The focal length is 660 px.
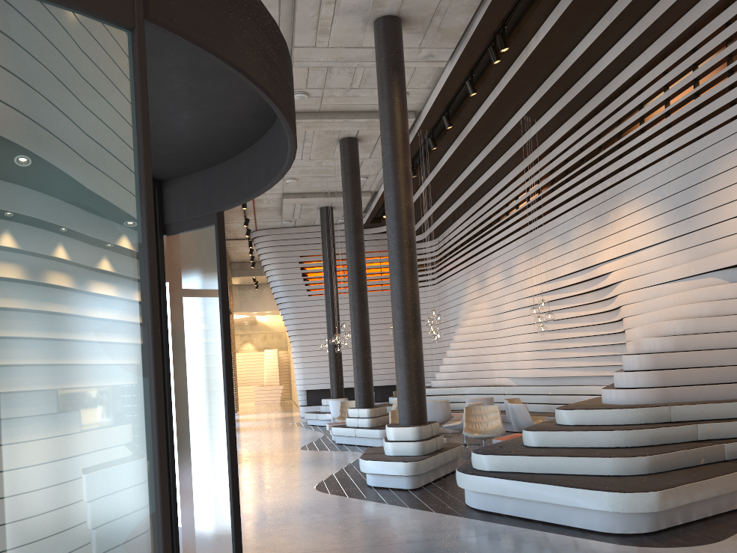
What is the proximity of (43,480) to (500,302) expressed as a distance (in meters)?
13.9

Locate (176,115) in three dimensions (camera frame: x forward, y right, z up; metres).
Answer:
(3.24, -0.92, 0.76)

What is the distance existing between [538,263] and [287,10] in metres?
6.55

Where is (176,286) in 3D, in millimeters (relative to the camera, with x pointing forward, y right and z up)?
(4175, -1213, -68)

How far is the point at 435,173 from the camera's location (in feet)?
50.2

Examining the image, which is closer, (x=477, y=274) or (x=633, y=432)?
(x=633, y=432)

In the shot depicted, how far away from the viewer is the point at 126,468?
62.8 inches

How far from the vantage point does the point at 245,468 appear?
10.2 metres

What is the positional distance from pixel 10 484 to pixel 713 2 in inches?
335

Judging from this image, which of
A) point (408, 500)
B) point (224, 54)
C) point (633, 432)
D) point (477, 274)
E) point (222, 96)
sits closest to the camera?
point (224, 54)

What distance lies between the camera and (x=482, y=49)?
10.2 meters

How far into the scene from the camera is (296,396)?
96.1ft

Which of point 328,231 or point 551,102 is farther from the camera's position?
point 328,231

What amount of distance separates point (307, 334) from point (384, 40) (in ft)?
44.3

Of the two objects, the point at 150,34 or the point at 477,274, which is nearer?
the point at 150,34

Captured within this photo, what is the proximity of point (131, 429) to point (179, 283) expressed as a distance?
264 cm

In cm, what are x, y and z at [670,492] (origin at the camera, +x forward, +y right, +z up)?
(513, 240, -171)

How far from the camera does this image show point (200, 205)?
4.08 metres

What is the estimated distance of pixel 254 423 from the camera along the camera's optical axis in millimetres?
19717

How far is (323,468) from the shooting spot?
9736mm

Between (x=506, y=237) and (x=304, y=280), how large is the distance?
27.8 ft

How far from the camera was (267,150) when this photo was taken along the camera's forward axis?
3.53 meters

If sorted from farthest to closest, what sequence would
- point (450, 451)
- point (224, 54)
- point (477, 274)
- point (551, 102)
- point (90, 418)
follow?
1. point (477, 274)
2. point (551, 102)
3. point (450, 451)
4. point (224, 54)
5. point (90, 418)
